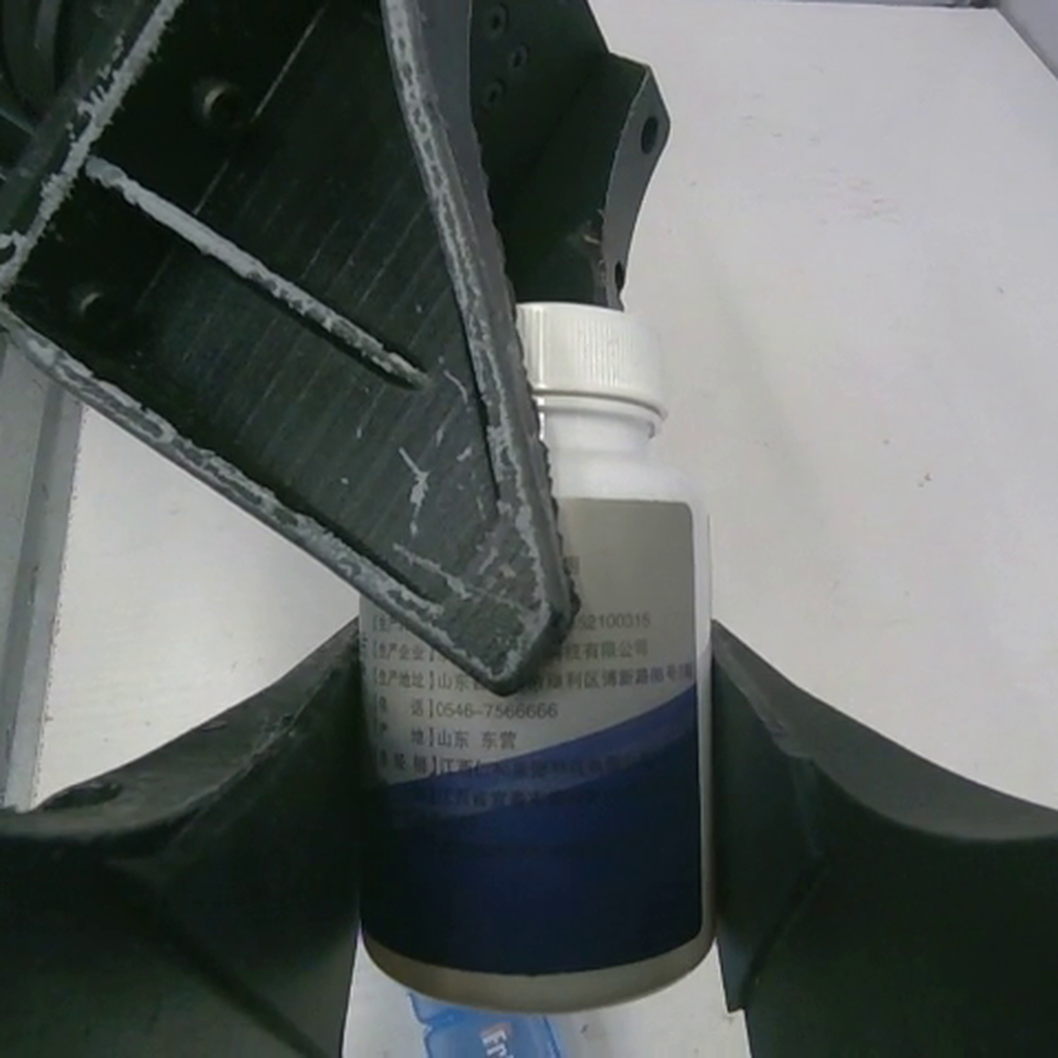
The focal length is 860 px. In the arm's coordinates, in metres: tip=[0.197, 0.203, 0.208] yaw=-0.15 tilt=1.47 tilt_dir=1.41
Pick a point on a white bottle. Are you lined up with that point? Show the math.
White bottle: at (536, 860)
Spot straight below the gripper: (539, 636)
Error right in the image ≈ -0.003 m
Error up in the image ≈ -0.045 m
Image right, in the arm's axes = (cos(yaw), sin(yaw)) = (cos(-0.15), sin(-0.15)) = (0.989, -0.149)
Image up, in the arm's axes = (-sin(yaw), cos(yaw)) = (0.149, 0.989)
Move = error right × image right + error up × image up = -0.003 × (0.989, -0.149) + (-0.045) × (0.149, 0.989) = (-0.010, -0.044) m
Target = tip + move = (0.197, 0.203) + (-0.010, -0.044) = (0.187, 0.159) m
Length of the move = √((-0.010)² + (-0.044)²) = 0.045 m
Lined up (within 0.02 m)? 0.045 ≥ 0.02, so no
